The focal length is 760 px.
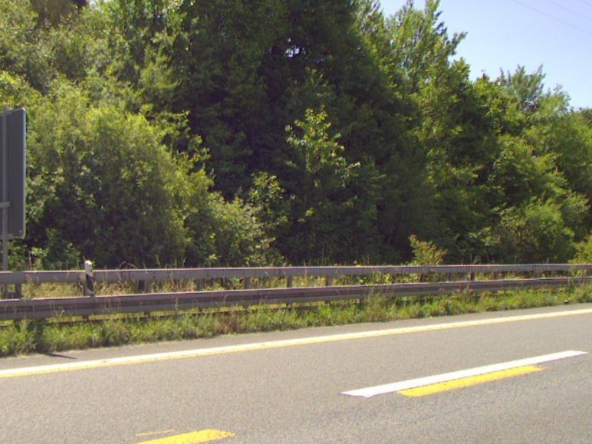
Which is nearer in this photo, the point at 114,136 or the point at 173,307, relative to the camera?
the point at 173,307

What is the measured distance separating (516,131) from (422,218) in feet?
42.7

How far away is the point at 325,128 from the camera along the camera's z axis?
89.0 feet

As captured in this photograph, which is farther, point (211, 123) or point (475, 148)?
point (475, 148)

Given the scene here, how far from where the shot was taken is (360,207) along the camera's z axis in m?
24.6

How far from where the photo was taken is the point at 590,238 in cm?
3692

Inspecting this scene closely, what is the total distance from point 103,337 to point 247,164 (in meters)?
14.5

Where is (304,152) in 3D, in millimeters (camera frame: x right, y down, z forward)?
(173, -2113, 24515)

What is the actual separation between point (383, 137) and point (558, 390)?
18.5 meters

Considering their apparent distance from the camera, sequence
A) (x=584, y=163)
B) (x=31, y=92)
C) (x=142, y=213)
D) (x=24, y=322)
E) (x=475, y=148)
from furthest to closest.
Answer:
1. (x=584, y=163)
2. (x=475, y=148)
3. (x=31, y=92)
4. (x=142, y=213)
5. (x=24, y=322)

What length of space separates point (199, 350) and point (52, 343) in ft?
7.45

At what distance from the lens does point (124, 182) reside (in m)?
16.6

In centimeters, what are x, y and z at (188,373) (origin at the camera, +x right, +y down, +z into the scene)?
(-133, 180, 926)

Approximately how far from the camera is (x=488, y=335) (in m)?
14.5

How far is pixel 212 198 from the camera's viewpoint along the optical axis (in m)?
23.0

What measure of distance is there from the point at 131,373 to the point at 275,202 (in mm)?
15491

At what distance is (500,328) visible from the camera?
52.6 feet

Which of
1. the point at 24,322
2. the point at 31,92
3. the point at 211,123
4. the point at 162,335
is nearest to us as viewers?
the point at 24,322

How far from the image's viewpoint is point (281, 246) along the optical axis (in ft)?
75.7

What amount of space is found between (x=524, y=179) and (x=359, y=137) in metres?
10.1

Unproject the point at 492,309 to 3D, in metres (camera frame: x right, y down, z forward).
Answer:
(5.10, 2.25, 21.34)

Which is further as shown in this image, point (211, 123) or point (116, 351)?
point (211, 123)

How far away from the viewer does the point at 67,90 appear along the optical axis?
65.8ft
